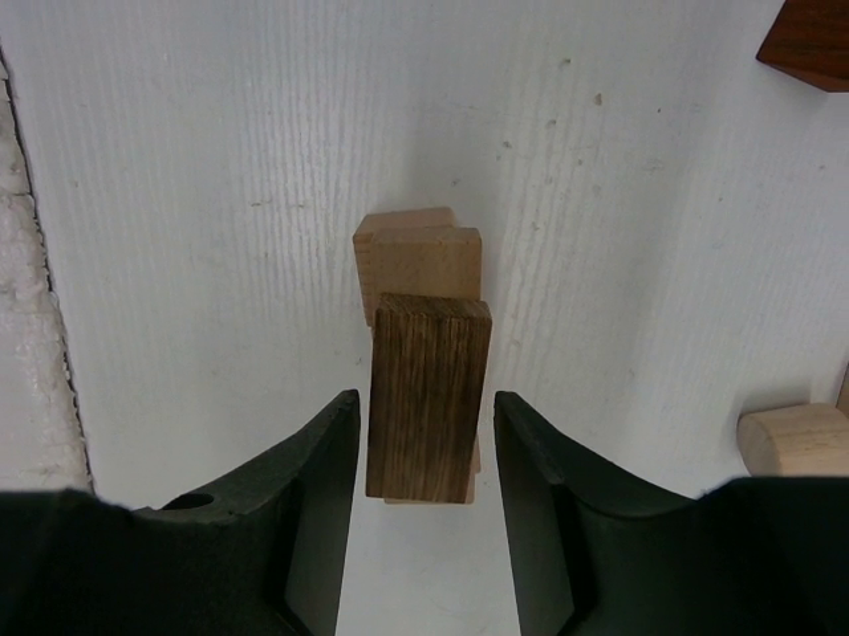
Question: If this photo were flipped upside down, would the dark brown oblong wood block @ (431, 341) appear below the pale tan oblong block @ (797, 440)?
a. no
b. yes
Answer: b

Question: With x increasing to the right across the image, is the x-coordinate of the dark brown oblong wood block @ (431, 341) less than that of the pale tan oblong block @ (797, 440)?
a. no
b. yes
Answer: b

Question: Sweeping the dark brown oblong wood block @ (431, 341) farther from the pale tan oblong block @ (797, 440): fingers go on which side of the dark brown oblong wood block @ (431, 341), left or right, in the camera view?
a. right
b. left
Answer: a

